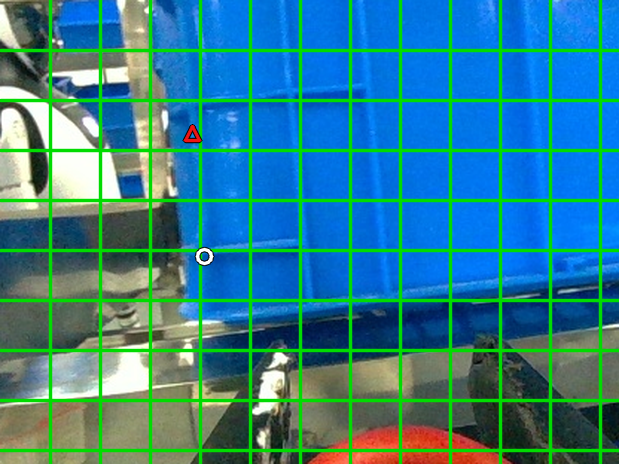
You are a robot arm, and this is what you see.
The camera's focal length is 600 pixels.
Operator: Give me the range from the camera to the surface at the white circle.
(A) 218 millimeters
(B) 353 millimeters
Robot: (A)
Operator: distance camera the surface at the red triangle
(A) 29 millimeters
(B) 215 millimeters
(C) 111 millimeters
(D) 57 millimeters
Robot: (B)
